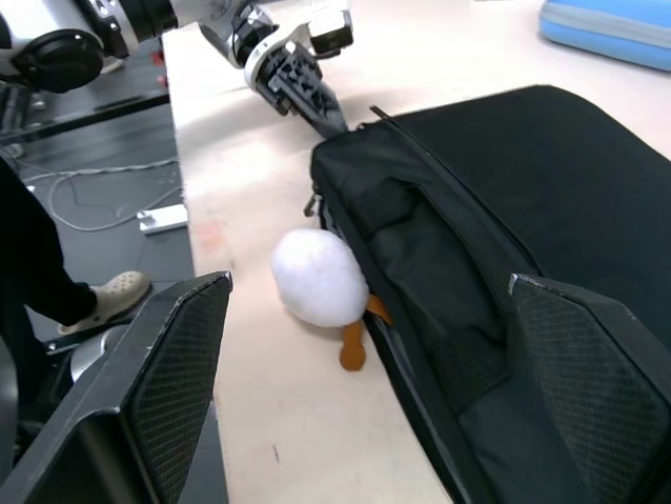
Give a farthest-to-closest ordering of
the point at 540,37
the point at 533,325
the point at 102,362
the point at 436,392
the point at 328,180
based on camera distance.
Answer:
the point at 540,37 → the point at 328,180 → the point at 436,392 → the point at 533,325 → the point at 102,362

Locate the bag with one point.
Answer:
(546, 242)

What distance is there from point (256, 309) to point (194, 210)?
0.12 meters

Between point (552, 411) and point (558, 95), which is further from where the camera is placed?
point (558, 95)

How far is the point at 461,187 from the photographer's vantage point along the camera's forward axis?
31.1 centimetres

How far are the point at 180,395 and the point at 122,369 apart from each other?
0.01 m

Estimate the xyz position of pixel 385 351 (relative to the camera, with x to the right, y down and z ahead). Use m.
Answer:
(0.032, 0.064, 0.265)

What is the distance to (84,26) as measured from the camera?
315 mm

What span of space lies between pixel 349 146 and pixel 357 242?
106 mm

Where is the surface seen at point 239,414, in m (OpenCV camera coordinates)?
(-0.058, 0.098, 0.248)

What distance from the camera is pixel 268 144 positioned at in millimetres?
414

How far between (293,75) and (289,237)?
0.561 feet

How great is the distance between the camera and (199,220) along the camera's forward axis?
356 millimetres

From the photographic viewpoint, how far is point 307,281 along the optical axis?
27.5 cm

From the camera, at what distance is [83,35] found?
31.3 cm

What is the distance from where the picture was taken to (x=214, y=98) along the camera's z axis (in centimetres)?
47.6

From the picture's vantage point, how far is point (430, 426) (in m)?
0.23

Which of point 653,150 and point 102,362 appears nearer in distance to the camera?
point 102,362
